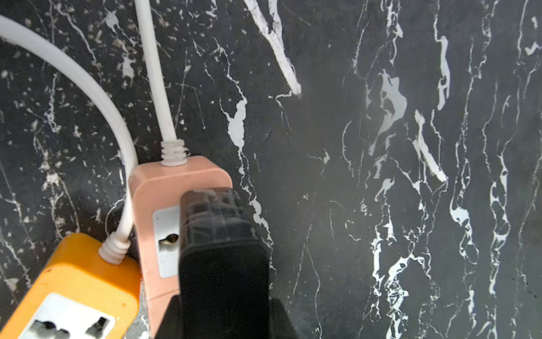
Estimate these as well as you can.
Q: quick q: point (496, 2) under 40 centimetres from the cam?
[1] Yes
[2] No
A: 1
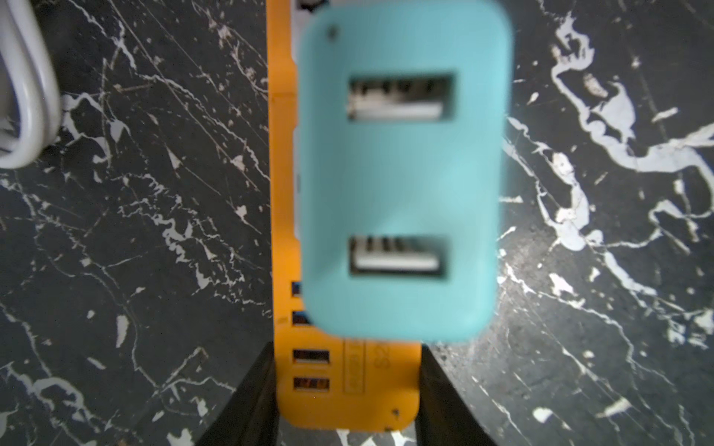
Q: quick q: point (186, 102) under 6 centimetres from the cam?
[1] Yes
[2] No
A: 2
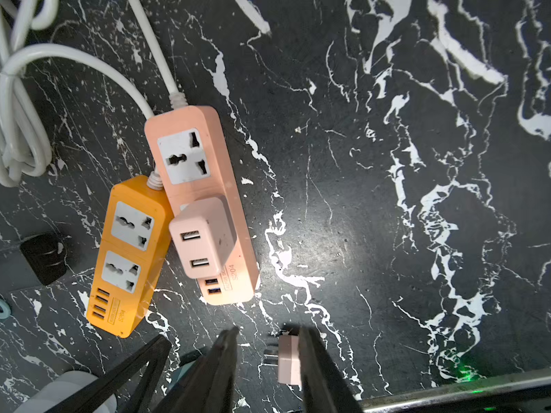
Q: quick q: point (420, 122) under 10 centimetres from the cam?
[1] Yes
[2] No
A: 2
